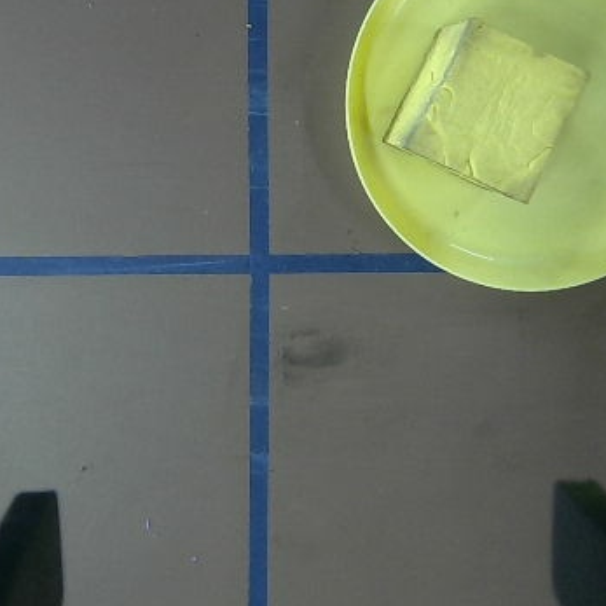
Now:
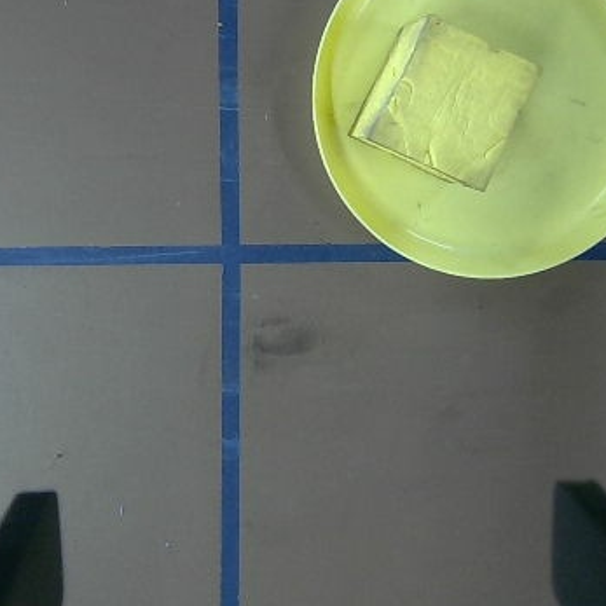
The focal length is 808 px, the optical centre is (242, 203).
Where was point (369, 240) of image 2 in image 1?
[403, 249]
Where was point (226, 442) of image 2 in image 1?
[254, 456]
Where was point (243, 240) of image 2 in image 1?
[272, 249]
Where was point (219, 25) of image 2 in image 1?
[248, 27]
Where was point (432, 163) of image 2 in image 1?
[472, 173]
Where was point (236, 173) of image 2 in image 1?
[266, 181]
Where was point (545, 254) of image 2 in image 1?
[589, 265]
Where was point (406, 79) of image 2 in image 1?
[445, 86]
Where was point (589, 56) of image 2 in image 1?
out of view
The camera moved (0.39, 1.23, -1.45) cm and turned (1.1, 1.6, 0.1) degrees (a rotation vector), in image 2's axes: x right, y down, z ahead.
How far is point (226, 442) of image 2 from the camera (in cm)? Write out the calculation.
Match in image 1: (254, 456)
Lens distortion: small
Without the rotation = (254, 456) rotated by (-1.1, -1.6, -0.1) degrees = (232, 473)
Shift in y = 473 - 442 = 31 px
Pixels from centre = 473 - 203 = 270 px
Depth = (focal length * move down - pixels from centre * move ahead) / shift = (808 * 1.23 - 270 * (-1.45)) / 31 = (993.84 - (-391.5)) / 31 = 1385.34 / 31 = 44.7 cm
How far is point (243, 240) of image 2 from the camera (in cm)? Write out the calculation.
Match in image 1: (272, 249)
Lens distortion: small
Without the rotation = (272, 249) rotated by (-1.1, -1.6, -0.1) degrees = (250, 265)
Shift in y = 265 - 240 = 25 px
Pixels from centre = 265 - 203 = 62 px
Depth = (focal length * move down - pixels from centre * move ahead) / shift = (808 * 1.23 - 62 * (-1.45)) / 25 = (993.84 - (-89.9)) / 25 = 1083.74 / 25 = 43.3 cm
